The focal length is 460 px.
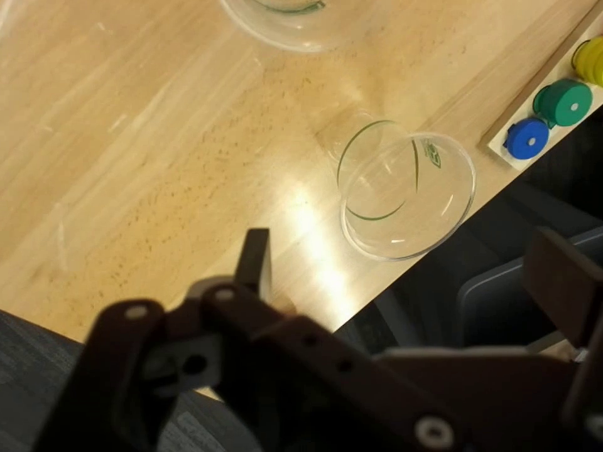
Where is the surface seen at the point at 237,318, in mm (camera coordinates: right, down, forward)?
(-14, 21, 104)

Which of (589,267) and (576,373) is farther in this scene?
(589,267)

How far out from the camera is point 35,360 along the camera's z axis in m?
1.33

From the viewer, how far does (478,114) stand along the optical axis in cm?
39.6

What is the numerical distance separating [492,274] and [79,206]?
2.238 feet

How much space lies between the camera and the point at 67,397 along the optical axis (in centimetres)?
8.2

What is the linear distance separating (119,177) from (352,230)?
7.89 inches

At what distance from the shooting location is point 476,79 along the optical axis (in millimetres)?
378

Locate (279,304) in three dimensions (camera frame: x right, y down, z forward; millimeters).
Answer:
(-21, 76, 450)

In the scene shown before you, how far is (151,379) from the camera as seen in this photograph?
98mm

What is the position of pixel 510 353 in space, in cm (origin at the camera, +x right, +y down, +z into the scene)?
(4.4, 2.7, 9.4)

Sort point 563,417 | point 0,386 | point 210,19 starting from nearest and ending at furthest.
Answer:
point 563,417 → point 210,19 → point 0,386

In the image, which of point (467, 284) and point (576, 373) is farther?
point (467, 284)

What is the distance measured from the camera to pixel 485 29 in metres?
0.36

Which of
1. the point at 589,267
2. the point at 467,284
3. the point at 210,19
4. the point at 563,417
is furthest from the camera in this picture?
the point at 467,284

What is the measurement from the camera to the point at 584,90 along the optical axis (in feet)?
1.23

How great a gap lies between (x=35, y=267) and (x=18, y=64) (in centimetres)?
15.6

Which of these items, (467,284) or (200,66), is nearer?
(200,66)

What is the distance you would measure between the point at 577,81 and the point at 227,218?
0.32 meters

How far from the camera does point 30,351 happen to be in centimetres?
131.3

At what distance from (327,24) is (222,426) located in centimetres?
170.3

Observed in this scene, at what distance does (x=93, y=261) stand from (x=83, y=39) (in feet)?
0.56

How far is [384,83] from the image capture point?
14.25 inches
